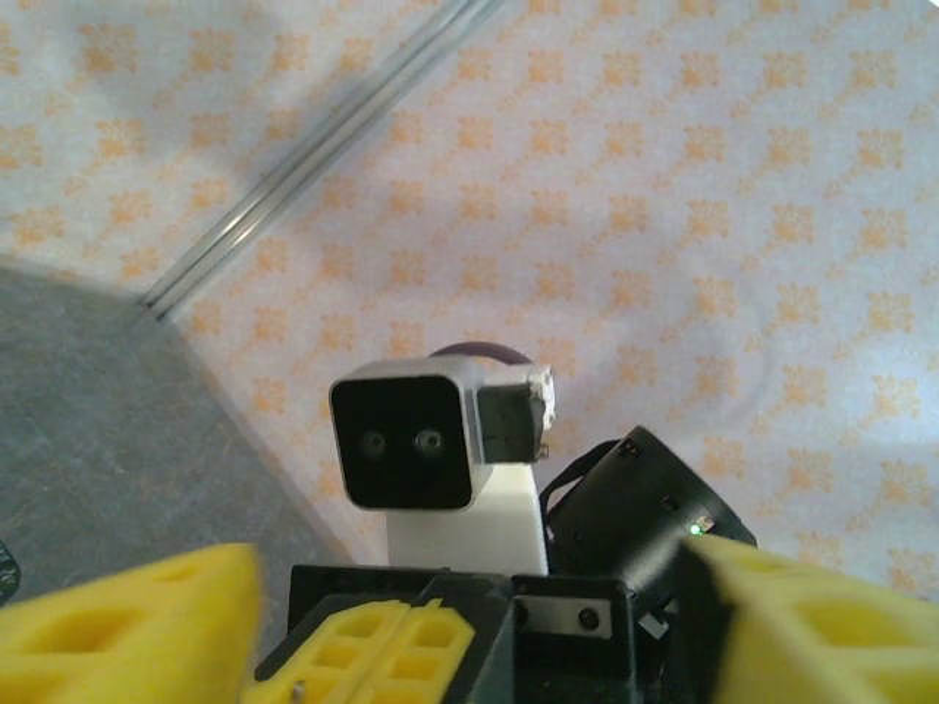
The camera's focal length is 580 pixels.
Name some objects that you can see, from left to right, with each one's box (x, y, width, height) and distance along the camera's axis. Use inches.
1. black plastic object: [255, 566, 386, 138]; 6.7 in
2. silver black camera: [330, 355, 225, 155]; 6.4 in
3. black plastic object: [546, 427, 210, 192]; 8.5 in

